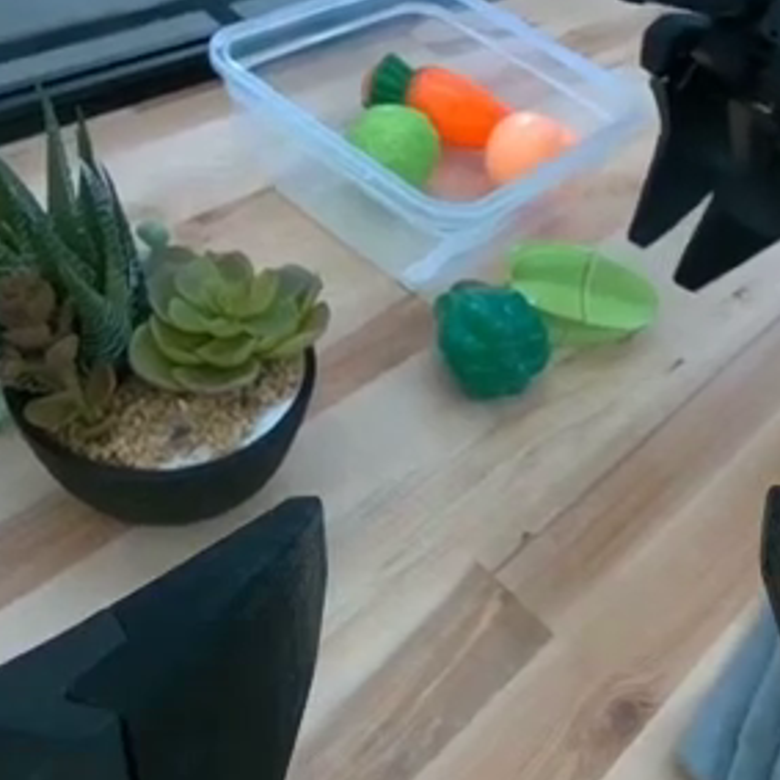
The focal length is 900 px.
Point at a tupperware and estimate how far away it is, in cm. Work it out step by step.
Location: (425, 106)
Opposite edges: (287, 191), (518, 16)
Apparent size = sqrt((518 - 287)^2 + (191 - 16)^2) = 290 px
Real size ≈ 15.9 cm
Depth = focal length * real size / apparent size = 900 * 15.9 / 290 = 49.3 cm
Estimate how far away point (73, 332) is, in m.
0.263
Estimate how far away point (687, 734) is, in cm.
30.9
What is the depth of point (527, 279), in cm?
41.3
